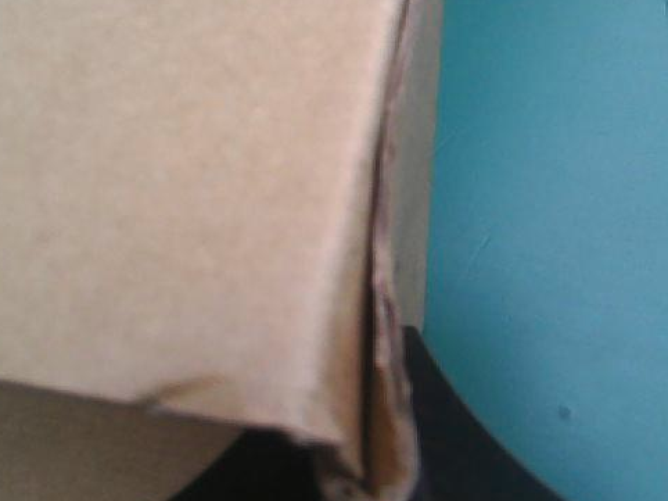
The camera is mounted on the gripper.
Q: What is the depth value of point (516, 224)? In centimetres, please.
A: 25.7 centimetres
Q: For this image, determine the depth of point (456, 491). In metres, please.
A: 0.073 metres
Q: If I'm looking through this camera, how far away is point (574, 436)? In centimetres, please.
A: 23.1 centimetres
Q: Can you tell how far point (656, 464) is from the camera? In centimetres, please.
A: 22.2 centimetres
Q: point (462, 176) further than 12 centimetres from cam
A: Yes
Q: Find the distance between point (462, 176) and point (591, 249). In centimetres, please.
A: 5.5 centimetres
